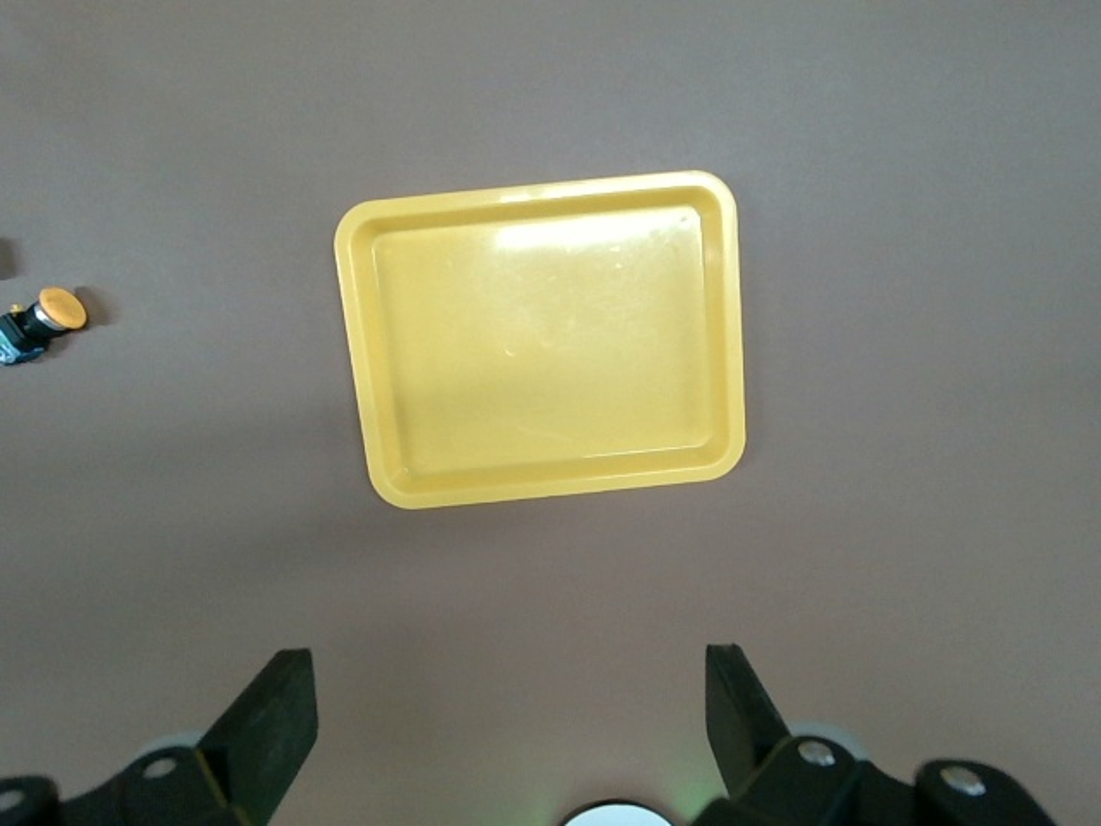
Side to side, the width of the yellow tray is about 33.1cm.
